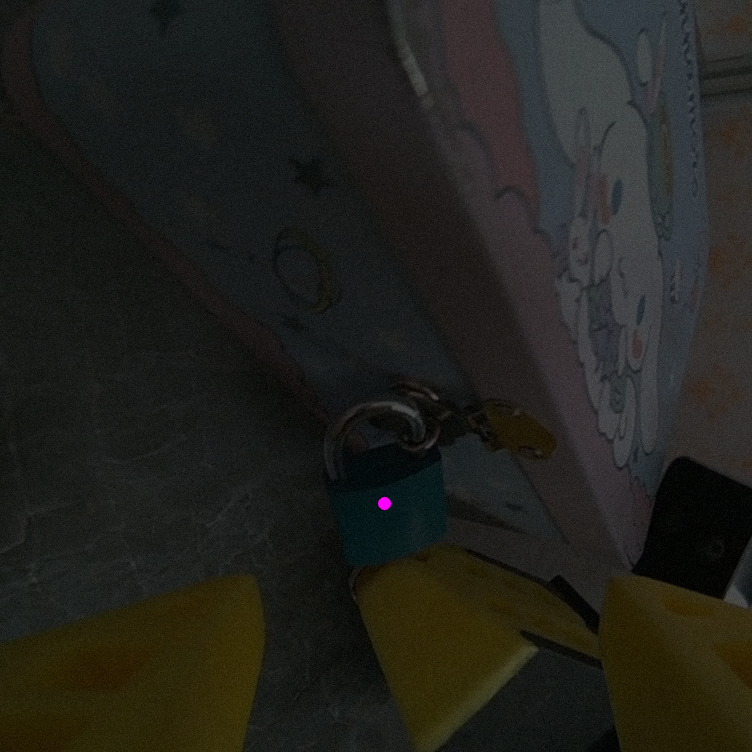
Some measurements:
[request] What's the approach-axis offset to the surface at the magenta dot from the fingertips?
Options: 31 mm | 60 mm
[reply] 31 mm
